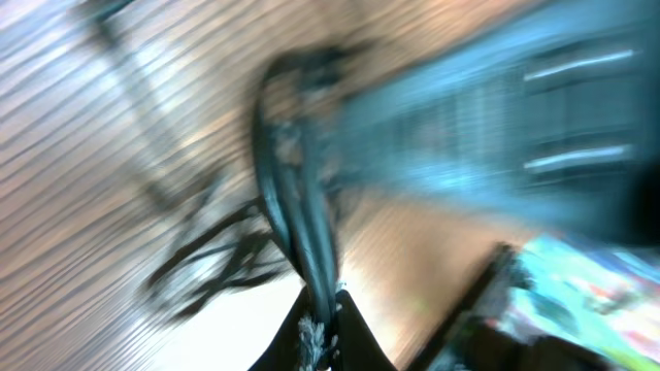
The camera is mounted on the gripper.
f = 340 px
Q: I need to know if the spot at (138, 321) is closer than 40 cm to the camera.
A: yes
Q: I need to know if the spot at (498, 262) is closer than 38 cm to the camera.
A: no
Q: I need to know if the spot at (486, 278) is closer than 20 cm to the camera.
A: no
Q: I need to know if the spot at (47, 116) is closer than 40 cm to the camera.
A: yes
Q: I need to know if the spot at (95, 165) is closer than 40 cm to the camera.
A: yes
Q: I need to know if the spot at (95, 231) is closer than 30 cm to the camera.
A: yes
